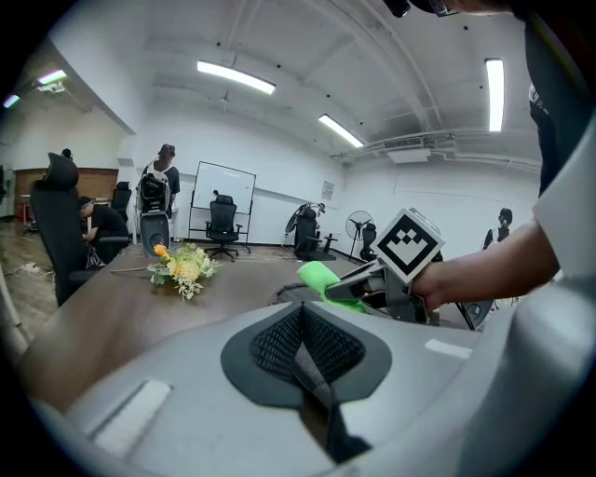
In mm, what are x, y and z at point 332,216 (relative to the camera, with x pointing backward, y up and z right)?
(-4572, 602, 1090)

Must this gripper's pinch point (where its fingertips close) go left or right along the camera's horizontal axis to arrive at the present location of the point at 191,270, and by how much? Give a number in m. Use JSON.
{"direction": "left", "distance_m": 0.311}

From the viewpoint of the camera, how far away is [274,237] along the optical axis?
143.97 inches

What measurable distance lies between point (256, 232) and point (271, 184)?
1.221 metres

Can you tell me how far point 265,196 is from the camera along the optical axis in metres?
3.298

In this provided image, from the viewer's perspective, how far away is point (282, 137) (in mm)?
3119

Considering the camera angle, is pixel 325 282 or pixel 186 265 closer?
pixel 325 282

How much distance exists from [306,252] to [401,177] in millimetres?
3203

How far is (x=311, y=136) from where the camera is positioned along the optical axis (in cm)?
329.6

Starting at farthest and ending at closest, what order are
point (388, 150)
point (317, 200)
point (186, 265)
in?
point (317, 200) > point (388, 150) > point (186, 265)

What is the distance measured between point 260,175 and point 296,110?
5.477 feet

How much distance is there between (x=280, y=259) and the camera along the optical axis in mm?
2922

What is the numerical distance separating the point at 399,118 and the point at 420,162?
119.4 centimetres

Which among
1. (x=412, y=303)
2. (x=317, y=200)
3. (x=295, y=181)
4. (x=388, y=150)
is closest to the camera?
(x=412, y=303)

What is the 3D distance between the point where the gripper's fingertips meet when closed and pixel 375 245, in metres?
0.109

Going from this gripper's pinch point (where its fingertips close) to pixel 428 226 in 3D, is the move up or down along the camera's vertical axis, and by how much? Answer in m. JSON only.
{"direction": "up", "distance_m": 0.062}

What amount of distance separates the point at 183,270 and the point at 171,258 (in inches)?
2.08

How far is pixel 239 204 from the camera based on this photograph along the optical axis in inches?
109.01

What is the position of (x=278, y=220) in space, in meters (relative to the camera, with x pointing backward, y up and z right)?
(-3.627, 0.376, -0.554)

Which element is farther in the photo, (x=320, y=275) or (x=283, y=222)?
(x=283, y=222)

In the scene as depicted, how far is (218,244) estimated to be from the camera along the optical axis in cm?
280.7

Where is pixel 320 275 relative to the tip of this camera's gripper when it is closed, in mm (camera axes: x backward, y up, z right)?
(-147, -23, 31)

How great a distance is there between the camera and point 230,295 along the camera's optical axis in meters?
0.341

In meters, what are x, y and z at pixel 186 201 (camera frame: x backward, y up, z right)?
(-2.415, 0.685, -2.352)

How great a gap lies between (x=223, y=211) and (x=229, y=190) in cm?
48.3

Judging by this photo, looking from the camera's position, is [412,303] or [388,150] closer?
[412,303]

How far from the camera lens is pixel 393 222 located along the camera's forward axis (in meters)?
0.151
